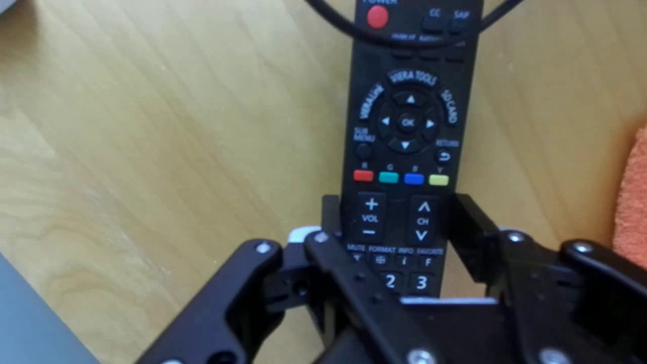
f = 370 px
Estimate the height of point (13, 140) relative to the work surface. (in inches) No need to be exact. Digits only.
0

